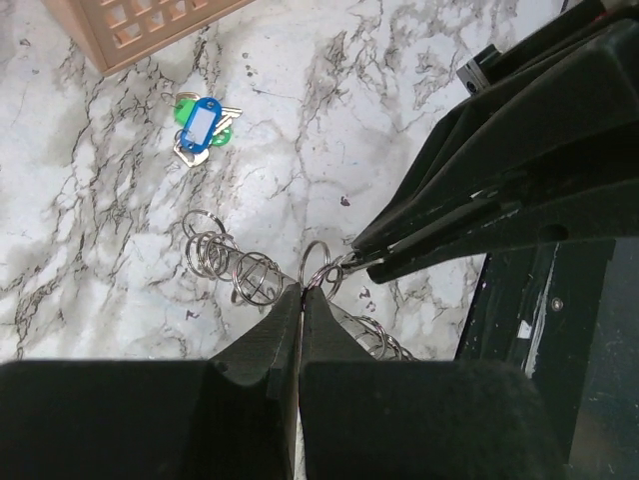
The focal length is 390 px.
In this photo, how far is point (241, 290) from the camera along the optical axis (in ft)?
0.960

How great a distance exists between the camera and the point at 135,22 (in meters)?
0.284

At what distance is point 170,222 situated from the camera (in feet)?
0.965

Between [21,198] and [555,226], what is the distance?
0.325 m

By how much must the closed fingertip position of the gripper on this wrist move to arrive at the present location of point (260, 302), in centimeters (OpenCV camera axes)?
(-4.1, 2.5, 14.8)

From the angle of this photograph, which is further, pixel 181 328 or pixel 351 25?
pixel 351 25

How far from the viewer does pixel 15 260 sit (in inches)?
10.40

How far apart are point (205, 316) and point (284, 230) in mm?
89

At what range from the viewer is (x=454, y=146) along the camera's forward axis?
162 millimetres

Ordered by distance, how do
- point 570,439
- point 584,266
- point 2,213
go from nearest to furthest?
point 2,213, point 570,439, point 584,266

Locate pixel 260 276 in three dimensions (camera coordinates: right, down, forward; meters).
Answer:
(-0.048, 0.024, 0.301)

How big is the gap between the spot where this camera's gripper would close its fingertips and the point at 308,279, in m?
0.162

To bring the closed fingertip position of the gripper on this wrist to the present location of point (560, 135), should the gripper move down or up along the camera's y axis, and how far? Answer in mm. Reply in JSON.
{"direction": "up", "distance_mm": 49}

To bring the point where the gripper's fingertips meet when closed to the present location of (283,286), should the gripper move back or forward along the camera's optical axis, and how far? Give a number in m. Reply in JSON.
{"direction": "forward", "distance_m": 0.154}

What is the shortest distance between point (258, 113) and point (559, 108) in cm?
26.5

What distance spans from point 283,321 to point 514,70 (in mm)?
137

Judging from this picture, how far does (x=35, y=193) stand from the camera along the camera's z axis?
0.276 metres

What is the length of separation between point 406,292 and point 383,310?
26mm

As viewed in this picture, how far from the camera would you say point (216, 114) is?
1.026ft

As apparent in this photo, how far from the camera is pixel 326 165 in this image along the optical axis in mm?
335

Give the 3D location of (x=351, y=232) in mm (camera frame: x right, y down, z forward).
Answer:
(24, -10, 328)

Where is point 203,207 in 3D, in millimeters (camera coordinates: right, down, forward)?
(-93, -29, 303)

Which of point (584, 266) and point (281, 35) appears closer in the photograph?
point (281, 35)

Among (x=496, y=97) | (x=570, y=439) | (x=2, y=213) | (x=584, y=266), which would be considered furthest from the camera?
(x=584, y=266)

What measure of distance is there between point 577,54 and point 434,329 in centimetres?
26.3

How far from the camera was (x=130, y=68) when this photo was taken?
0.311m

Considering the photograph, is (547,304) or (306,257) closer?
(306,257)
